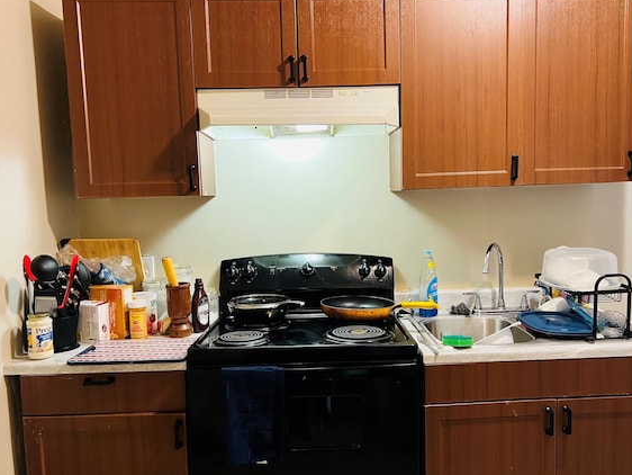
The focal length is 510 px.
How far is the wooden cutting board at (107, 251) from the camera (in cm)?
215.0
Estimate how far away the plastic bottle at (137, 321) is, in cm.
195.8
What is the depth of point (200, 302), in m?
2.021
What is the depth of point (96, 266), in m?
2.081
